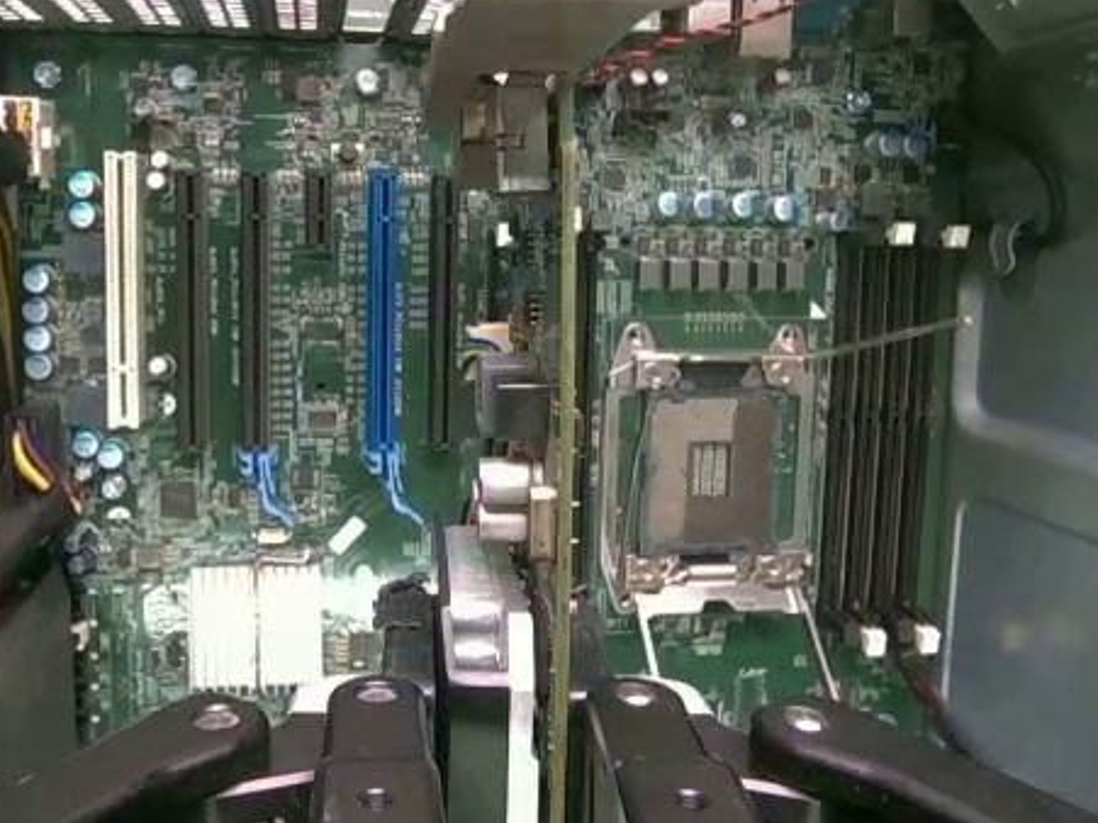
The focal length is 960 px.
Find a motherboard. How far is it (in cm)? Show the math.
Position in the image: (293, 322)
Opposite edges: (26, 392), (858, 359)
Size in pixels = sqrt((858 - 26)**2 + (392 - 359)**2) = 833 px
Physical size ~ 28.2 cm
Distance = focal length * physical size / size in pixels = 960 * 28.2 / 833 = 32.5 cm
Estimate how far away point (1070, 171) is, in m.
0.294
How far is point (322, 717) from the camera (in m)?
0.111
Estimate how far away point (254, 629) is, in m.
0.319
